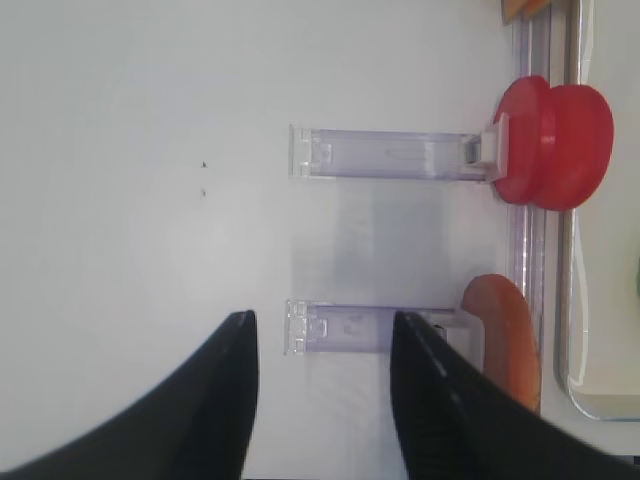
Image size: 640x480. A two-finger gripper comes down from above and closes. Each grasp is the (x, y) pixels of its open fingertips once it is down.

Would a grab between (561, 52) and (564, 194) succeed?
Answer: No

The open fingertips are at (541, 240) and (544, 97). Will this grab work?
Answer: No

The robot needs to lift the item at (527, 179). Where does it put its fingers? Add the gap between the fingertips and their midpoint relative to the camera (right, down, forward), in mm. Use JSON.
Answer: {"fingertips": [[538, 215], [543, 72]], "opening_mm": 90, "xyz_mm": [139, -47, 312]}

